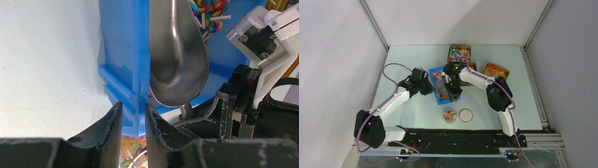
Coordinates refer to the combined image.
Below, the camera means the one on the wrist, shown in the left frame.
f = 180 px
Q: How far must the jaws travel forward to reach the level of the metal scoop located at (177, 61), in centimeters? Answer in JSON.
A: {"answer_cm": 9.1}
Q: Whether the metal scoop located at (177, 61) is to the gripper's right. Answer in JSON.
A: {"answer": true}
